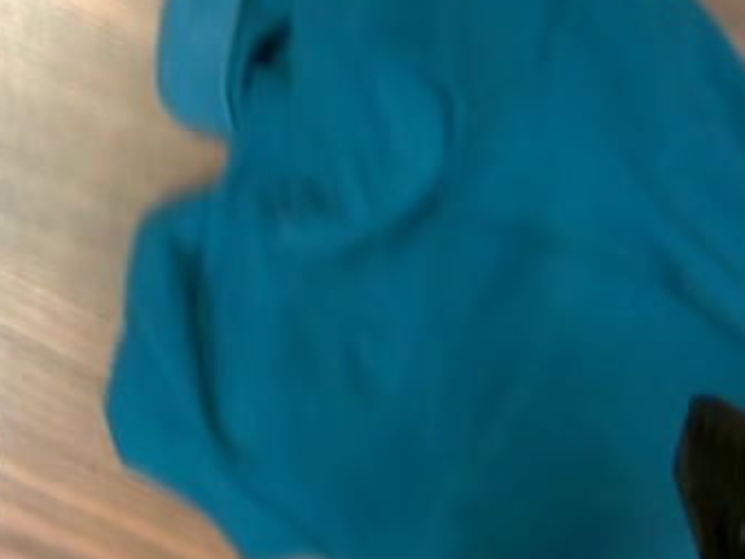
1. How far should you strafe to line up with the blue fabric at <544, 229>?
10.6 cm right
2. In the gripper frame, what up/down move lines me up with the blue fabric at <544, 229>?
11.3 cm down
